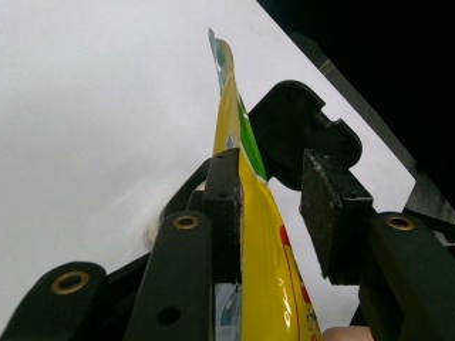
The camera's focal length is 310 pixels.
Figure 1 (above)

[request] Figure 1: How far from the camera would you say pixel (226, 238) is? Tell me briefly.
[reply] About 8.1 cm from the camera.
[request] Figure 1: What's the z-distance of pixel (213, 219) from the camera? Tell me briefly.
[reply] Somewhere near 8.0 cm.
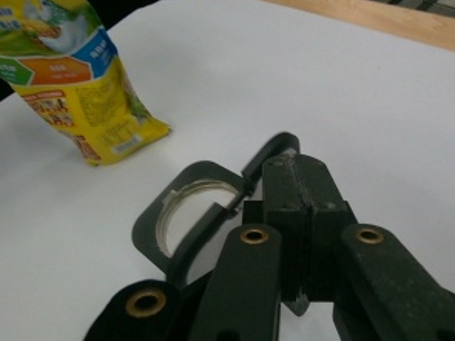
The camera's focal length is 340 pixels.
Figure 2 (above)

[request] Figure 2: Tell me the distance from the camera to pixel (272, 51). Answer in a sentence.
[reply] It's about 41.7 cm away.
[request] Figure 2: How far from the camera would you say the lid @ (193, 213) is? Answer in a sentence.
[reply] I'd estimate 21.8 cm.
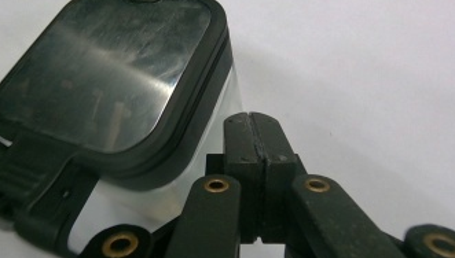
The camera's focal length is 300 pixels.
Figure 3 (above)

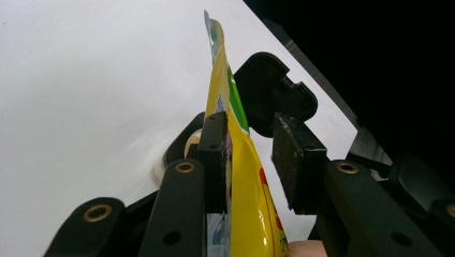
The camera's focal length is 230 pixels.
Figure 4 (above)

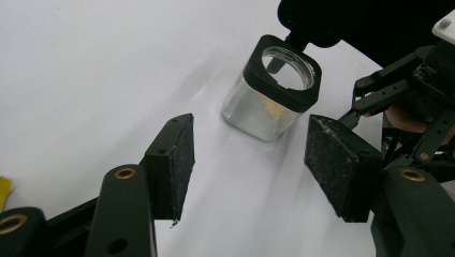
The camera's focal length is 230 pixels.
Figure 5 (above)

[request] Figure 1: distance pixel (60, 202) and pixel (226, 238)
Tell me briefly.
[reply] Just about 22.2 cm.
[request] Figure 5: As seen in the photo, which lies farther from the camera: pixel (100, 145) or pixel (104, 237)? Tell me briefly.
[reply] Pixel (100, 145).
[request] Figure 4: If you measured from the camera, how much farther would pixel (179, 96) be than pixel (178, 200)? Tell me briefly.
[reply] Roughly 25.5 cm farther from the camera.
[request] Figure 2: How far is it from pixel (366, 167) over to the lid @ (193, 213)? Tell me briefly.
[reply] Estimated: 15.9 cm.
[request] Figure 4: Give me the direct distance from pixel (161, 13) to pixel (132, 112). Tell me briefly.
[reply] roughly 16.6 cm
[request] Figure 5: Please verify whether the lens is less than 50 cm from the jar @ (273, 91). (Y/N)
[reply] Y.
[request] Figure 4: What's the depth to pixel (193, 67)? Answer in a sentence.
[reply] It's 33.9 cm away.
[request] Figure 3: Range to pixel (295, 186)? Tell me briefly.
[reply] Around 7.0 cm.
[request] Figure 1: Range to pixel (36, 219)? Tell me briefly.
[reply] 24.6 cm.
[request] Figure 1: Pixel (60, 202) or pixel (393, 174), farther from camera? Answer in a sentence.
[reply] The farther one is pixel (393, 174).
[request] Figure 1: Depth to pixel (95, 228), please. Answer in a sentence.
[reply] That's 26.1 cm.
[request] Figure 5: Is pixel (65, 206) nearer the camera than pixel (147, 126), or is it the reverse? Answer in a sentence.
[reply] Pixel (65, 206) is closer to the camera.
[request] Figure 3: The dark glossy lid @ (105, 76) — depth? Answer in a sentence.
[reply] The dark glossy lid @ (105, 76) sits about 10.4 cm away.
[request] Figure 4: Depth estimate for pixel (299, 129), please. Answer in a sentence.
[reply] I'd estimate 9.2 cm.
